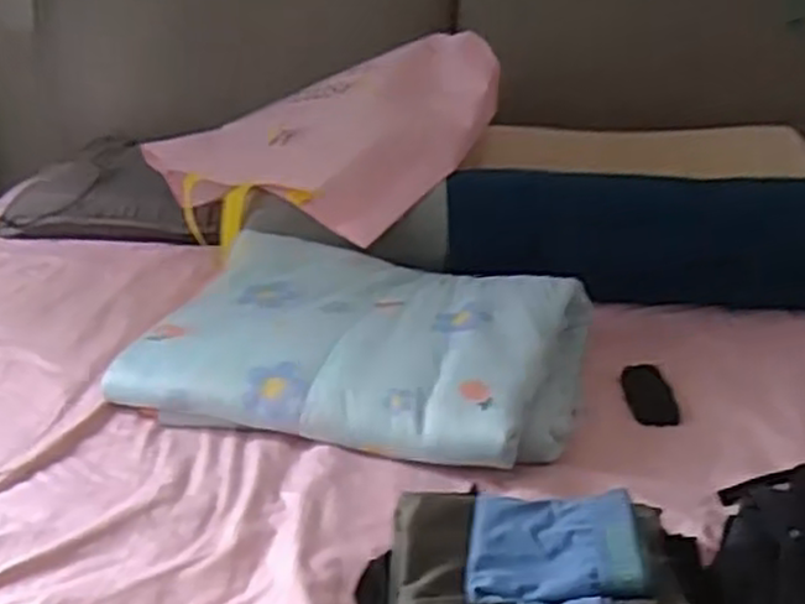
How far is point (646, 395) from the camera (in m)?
1.071
